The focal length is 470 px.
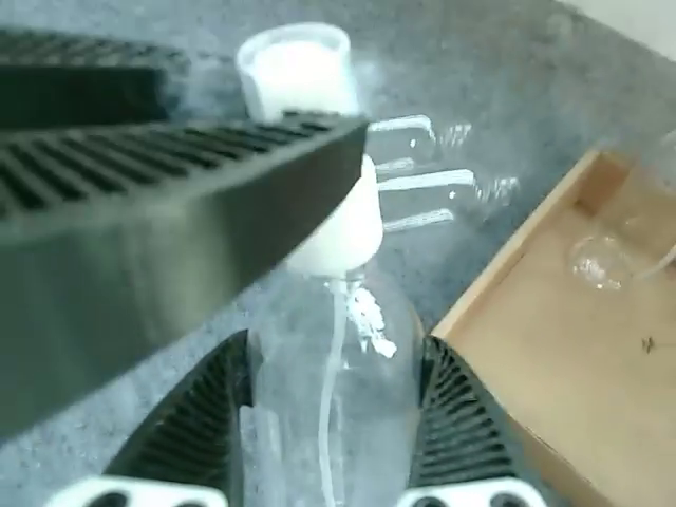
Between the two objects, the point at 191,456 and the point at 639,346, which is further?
the point at 639,346

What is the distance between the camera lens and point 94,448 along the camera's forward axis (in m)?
0.22

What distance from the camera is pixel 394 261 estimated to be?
272 mm

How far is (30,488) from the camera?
8.20 inches

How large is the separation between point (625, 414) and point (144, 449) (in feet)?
0.75

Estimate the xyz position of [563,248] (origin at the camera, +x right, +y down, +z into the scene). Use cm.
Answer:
(12.3, -0.3, 27.6)

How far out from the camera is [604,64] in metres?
0.36

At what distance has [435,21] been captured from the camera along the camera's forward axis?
385mm

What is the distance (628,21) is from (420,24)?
0.524ft

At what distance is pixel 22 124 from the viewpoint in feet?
0.25

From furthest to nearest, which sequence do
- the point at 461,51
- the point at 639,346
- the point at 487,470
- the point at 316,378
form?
the point at 461,51 → the point at 639,346 → the point at 316,378 → the point at 487,470

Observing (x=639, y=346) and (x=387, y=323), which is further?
(x=639, y=346)

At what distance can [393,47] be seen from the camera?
36.8cm

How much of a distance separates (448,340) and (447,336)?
0.01 metres

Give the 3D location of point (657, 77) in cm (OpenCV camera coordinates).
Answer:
(23.1, -13.2, 35.7)

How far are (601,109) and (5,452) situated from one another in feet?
1.33

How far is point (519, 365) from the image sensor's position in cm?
24.0

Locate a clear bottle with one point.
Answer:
[332, 407]
